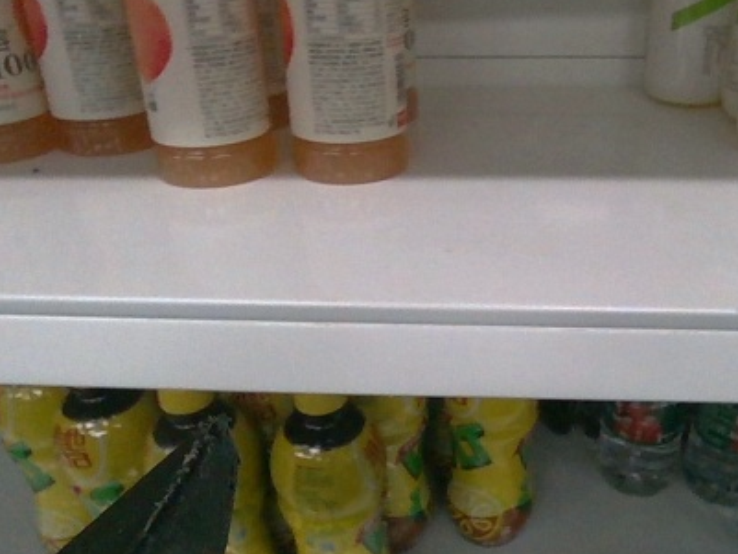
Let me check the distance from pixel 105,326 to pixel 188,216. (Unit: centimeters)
8.6
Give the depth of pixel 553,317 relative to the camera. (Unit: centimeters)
27.6
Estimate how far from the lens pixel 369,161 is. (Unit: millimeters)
392
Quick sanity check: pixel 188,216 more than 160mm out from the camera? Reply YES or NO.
YES.
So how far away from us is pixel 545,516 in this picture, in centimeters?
57.1
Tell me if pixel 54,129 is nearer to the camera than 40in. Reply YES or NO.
YES.
